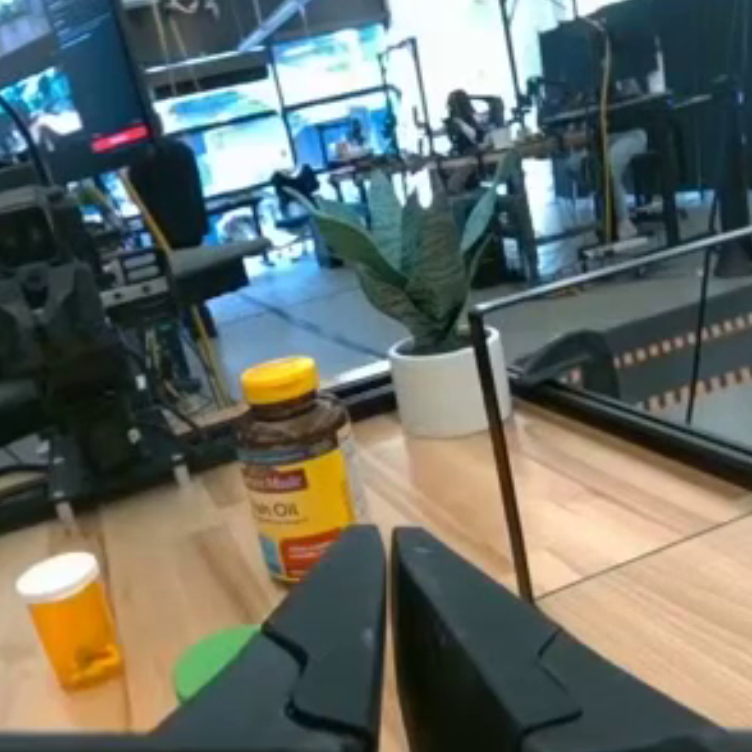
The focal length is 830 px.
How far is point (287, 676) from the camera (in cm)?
6.6
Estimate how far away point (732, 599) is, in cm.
34.2
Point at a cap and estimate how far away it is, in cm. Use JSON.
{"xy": [282, 379], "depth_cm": 48.5}
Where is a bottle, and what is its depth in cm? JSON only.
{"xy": [295, 430], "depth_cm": 48.3}
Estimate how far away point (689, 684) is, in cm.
30.0
